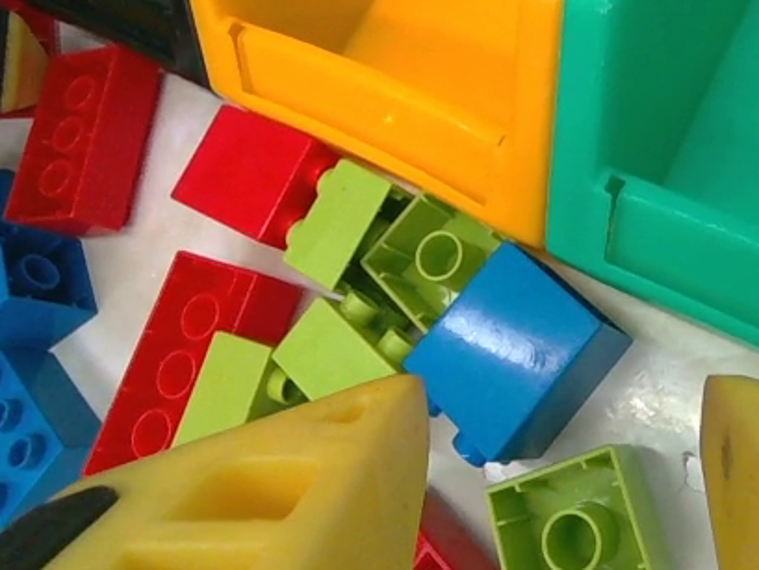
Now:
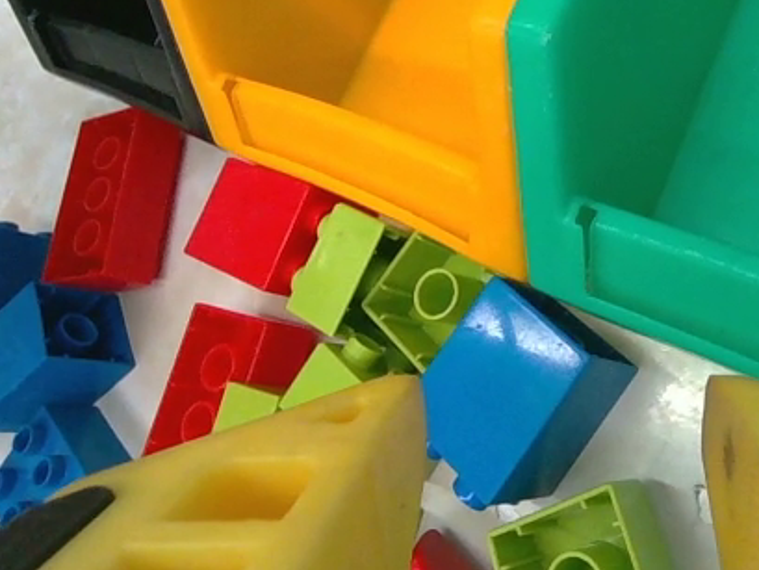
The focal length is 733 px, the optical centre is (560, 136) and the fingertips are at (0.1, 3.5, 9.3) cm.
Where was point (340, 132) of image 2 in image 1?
[353, 87]
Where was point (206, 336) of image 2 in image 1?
[189, 285]
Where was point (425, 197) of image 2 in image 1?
[441, 159]
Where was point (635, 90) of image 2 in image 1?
[665, 69]
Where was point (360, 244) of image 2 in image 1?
[365, 201]
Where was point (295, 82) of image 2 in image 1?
[303, 33]
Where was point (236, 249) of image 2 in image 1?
[229, 199]
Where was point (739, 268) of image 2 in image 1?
out of view
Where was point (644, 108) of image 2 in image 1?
[668, 88]
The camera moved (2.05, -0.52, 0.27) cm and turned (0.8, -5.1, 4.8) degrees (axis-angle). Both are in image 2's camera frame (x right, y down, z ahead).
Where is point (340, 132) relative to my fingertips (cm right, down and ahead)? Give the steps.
In image 1: (353, 87)
Lens distortion: small
Corrected for the turn = (353, 87) rotated by (-0.8, 5.1, -4.8) degrees = (419, 113)
Parallax in x = 419 - 340 = 79 px
Pixels from centre = 419 - 560 = -141 px
Depth = (focal length × move right - pixels from centre × move ahead) / parallax = (733 × 2.05 - (-141) × 0.27) / 79 = (1502.65 - (-38.07)) / 79 = 1540.72 / 79 = 19.5 cm
Right of the camera = (x - centre x) × depth / focal length = (340 - 560) × 19.5 / 733 = -5.9 cm
Down from the camera = (y - centre y) × depth / focal length = (132 - 136) × 19.5 / 733 = -0.1 cm
Offset = (right, down, depth) - fingertips = (-5.9, -0.1, 19.5) - (0.1, 3.5, 9.3) = (-6.0, -3.6, 10.2) cm
Between the fingers? no
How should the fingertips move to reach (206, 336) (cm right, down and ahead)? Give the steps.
In image 1: (189, 285)
Lens distortion: small
Corrected for the turn = (189, 285) rotated by (-0.8, 5.1, -4.8) degrees = (280, 316)
Parallax in x = 280 - 206 = 74 px
Pixels from centre = 280 - 560 = -280 px
Depth = (focal length × move right - pixels from centre × move ahead) / parallax = (733 × 2.05 - (-280) × 0.27) / 74 = (1502.65 - (-75.6)) / 74 = 1578.25 / 74 = 21.3 cm
Right of the camera = (x - centre x) × depth / focal length = (206 - 560) × 21.3 / 733 = -10.3 cm
Down from the camera = (y - centre y) × depth / focal length = (336 - 136) × 21.3 / 733 = 5.8 cm
Offset = (right, down, depth) - fingertips = (-10.3, 5.8, 21.3) - (0.1, 3.5, 9.3) = (-10.4, 2.3, 12.0) cm
Between the fingers? no
